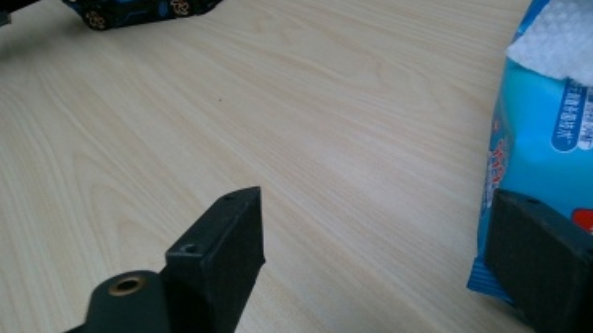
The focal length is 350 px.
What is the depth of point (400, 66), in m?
0.232
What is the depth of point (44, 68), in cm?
32.2
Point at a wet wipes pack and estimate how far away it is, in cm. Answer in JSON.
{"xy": [585, 145], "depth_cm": 9.3}
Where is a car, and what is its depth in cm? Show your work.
Position in the image: (110, 10)
Endpoints: (74, 10), (209, 10)
Apparent size = 209 - 74 = 135 px
Real size ≈ 13.5 cm
Depth = focal length × real size / apparent size = 350 × 13.5 / 135 = 35.0 cm
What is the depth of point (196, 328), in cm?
6.9
